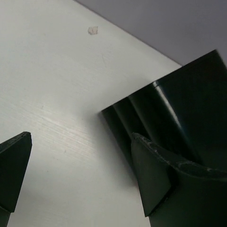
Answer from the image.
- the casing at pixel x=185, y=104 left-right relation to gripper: right
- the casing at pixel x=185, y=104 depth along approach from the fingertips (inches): 4.1
